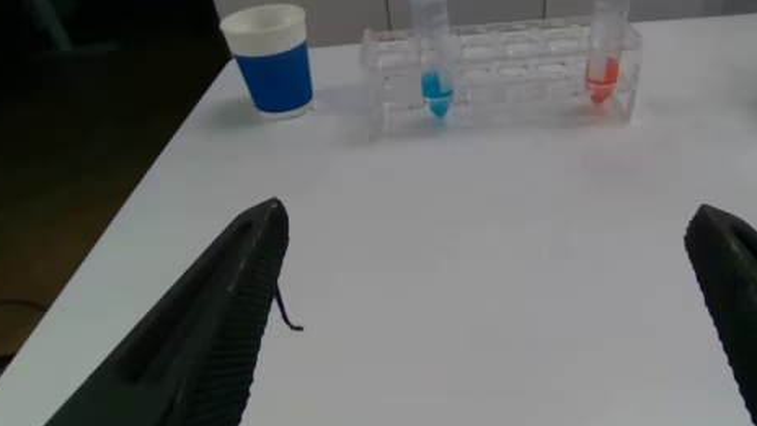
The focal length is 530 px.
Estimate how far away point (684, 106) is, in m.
0.489
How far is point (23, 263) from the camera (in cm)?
159.7
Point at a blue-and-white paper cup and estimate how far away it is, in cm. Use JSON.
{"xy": [274, 74], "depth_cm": 48.9}
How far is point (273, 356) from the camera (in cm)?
30.6
